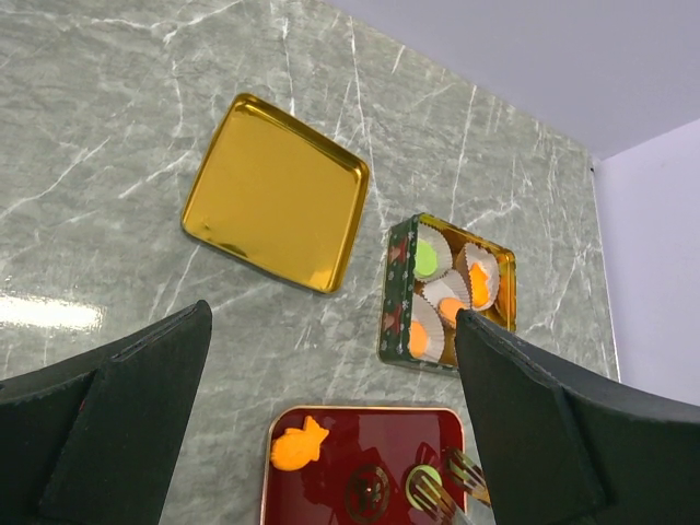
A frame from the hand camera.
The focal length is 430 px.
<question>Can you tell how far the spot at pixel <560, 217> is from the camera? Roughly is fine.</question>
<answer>Somewhere near 75 cm.</answer>
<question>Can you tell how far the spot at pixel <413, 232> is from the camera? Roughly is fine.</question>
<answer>Somewhere near 48 cm.</answer>
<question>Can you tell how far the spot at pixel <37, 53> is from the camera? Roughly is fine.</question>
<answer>Somewhere near 37 cm.</answer>
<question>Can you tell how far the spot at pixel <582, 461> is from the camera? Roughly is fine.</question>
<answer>Somewhere near 7 cm.</answer>
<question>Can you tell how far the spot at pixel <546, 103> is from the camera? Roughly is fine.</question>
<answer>Somewhere near 75 cm.</answer>
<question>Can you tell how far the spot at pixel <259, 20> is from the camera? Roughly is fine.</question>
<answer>Somewhere near 50 cm.</answer>
